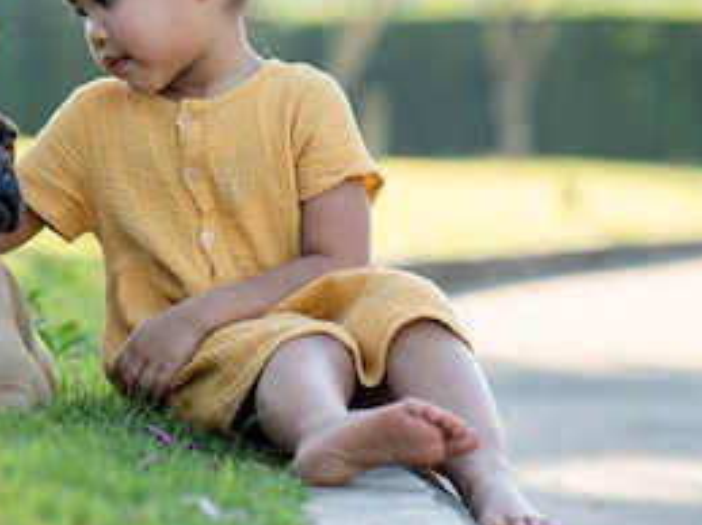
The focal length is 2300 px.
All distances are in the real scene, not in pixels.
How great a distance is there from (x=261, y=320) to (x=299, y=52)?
29.5 meters

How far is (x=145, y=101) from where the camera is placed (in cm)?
503

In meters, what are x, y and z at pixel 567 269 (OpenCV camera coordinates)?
(1.41, 0.04, 15.03)

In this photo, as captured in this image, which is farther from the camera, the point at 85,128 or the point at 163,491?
the point at 85,128

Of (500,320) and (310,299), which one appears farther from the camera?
(500,320)

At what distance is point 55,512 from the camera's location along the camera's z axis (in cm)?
338

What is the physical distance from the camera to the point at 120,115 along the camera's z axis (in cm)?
505

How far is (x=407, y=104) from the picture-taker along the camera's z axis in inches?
1370

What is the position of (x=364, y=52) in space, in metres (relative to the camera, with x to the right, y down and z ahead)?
(0.19, -3.01, 32.91)

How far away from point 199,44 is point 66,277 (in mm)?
4701

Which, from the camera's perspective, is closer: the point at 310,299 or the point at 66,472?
the point at 66,472

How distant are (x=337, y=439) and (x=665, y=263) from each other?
486 inches

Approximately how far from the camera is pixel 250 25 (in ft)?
17.6

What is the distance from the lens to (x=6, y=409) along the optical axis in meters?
4.55

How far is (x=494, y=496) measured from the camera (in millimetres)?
4310

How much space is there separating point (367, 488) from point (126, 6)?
49.7 inches

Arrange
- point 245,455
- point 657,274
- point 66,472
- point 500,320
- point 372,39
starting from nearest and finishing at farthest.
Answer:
point 66,472
point 245,455
point 500,320
point 657,274
point 372,39

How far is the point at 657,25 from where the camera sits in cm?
3389

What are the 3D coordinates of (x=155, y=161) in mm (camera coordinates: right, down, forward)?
(-424, -221, 4987)

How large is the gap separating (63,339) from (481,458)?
232 cm

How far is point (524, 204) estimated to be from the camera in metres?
18.5

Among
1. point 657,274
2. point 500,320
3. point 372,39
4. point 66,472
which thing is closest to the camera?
point 66,472

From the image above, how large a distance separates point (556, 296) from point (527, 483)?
681 cm
